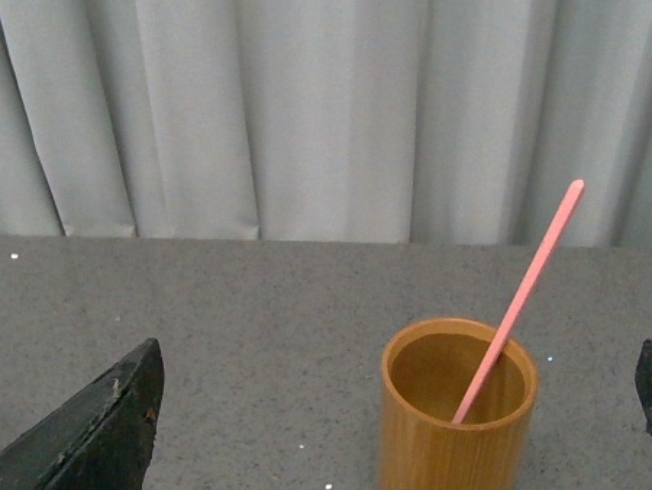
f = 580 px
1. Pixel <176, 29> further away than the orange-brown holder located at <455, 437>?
yes
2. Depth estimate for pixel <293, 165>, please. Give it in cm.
about 62.2 centimeters
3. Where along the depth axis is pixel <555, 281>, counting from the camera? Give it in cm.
about 58.3 centimeters
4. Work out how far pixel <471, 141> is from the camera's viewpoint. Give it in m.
about 0.603 meters
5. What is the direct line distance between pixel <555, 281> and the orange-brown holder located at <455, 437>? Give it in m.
about 0.349 meters
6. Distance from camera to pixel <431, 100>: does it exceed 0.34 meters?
yes
